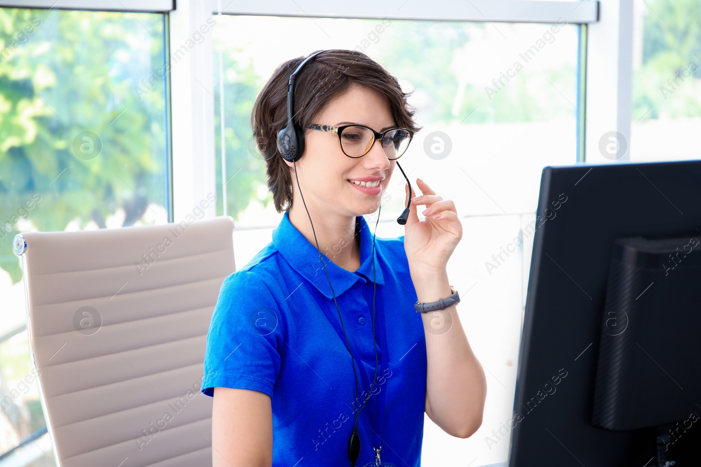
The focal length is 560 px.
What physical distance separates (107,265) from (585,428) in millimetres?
1043

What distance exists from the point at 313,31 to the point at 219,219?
100 centimetres

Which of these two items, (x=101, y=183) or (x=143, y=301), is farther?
(x=101, y=183)

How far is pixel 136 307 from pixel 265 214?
100cm

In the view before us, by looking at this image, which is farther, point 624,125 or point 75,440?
point 624,125

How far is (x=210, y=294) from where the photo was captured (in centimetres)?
141

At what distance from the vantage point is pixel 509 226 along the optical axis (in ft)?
8.48

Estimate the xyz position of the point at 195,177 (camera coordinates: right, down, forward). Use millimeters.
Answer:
(-550, -199, 1994)

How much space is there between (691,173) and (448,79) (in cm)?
199

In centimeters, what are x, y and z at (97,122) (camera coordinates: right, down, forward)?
(-88, -39, 197)

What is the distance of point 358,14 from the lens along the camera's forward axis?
6.80 ft

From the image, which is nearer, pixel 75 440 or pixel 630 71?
pixel 75 440

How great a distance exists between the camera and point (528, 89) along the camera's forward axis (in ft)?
8.34

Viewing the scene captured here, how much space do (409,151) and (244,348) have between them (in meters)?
1.57

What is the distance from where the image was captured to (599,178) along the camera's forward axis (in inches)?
20.5

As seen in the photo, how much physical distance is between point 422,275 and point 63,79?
151 centimetres

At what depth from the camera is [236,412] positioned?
922mm

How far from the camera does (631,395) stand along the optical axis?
1.77 ft

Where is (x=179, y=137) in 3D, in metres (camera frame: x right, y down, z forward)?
(-0.61, -0.34, 2.01)

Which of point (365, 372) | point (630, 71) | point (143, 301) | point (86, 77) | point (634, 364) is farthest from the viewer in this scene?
point (630, 71)

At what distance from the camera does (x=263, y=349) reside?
959 mm

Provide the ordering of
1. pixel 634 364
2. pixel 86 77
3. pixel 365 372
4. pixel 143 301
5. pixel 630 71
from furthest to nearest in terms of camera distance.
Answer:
pixel 630 71, pixel 86 77, pixel 143 301, pixel 365 372, pixel 634 364

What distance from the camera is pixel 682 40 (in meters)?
2.67
